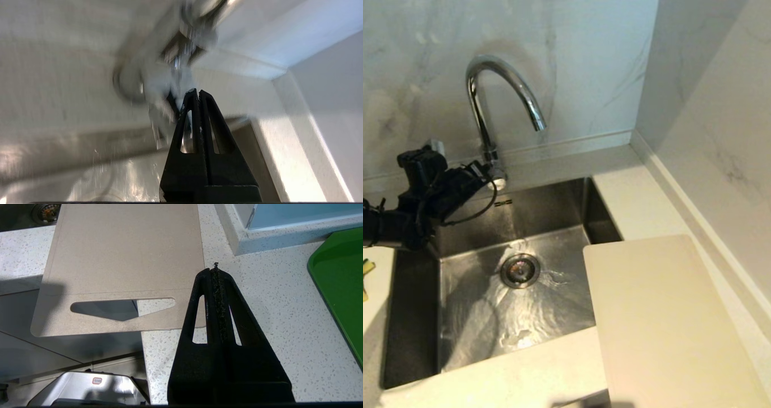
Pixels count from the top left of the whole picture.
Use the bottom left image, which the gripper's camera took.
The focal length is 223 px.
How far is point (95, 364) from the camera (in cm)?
99.8
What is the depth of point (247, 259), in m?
0.386
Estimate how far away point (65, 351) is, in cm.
74.7
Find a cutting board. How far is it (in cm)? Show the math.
Position in the image: (125, 234)
Opposite edges: (50, 249), (202, 246)
Apparent size = √((202 - 50)² + (249 - 246)²) = 152 px
Physical size ≈ 25.6 cm
Distance from the camera = focal length × physical size / apparent size = 223 × 25.6 / 152 = 37.6 cm
